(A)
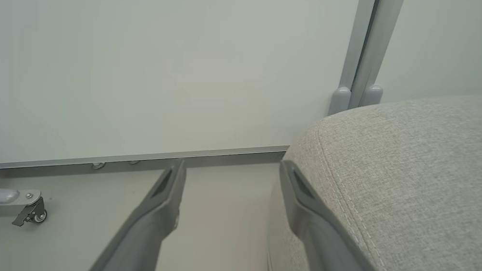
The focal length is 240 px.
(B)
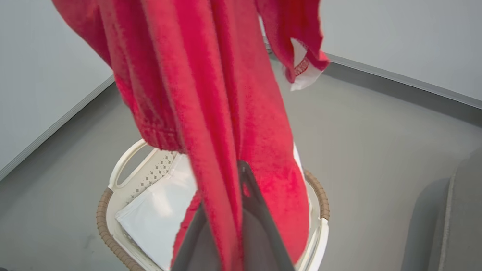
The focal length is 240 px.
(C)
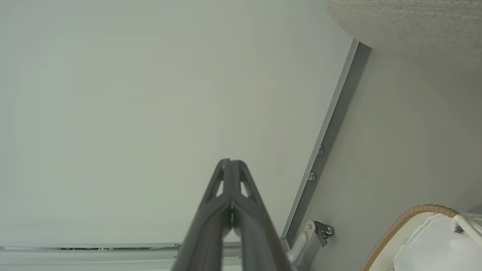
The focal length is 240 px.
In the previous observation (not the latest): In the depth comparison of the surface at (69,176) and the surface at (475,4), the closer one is the surface at (475,4).
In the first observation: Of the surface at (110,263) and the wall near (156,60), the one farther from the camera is the wall near (156,60).
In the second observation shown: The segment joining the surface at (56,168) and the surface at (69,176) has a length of 47 millimeters.
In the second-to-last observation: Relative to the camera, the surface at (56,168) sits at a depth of 511 millimeters.
